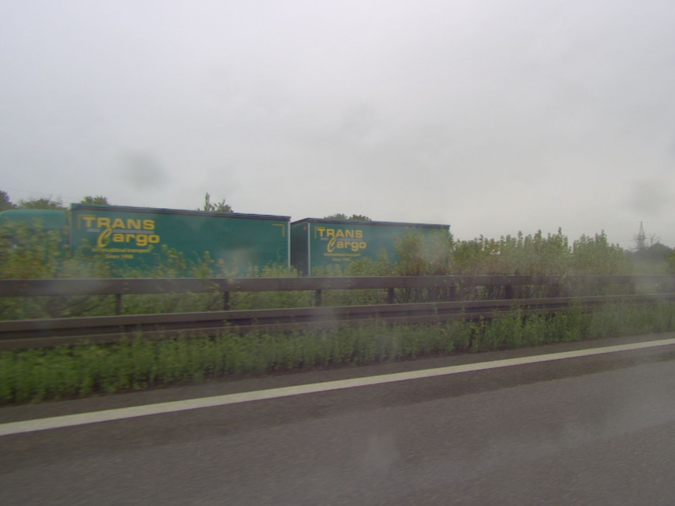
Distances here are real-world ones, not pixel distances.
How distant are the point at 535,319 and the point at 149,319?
6.25m

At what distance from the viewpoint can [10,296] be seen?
5.66 metres

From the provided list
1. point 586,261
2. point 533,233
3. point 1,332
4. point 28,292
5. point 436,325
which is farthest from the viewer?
point 586,261

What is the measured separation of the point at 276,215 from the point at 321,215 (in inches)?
76.0

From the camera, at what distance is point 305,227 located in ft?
67.8

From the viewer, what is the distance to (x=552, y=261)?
928 cm

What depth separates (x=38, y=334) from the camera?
5.42 metres

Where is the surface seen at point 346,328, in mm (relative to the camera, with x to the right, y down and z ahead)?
(136, 1040, 6852)

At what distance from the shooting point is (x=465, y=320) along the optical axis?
7621 mm

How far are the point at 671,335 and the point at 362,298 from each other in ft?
19.7

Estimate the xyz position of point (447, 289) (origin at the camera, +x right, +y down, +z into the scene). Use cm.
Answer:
(192, 61, 816)

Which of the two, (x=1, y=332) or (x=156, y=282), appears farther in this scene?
(x=156, y=282)

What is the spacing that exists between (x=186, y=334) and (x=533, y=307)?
600cm

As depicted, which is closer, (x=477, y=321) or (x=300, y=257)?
(x=477, y=321)

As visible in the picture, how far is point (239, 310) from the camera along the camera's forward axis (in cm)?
640

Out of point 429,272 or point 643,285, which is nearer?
point 429,272

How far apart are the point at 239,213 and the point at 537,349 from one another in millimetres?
13859

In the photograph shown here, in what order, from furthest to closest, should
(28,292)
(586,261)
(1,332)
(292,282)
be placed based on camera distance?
(586,261) > (292,282) > (28,292) > (1,332)

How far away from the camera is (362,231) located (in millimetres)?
21742

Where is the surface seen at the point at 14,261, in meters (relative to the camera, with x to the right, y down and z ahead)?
(-3.65, 0.10, 5.75)

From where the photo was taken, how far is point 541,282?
9.63m

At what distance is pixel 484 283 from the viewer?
8.90 m

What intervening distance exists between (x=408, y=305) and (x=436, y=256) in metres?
1.35
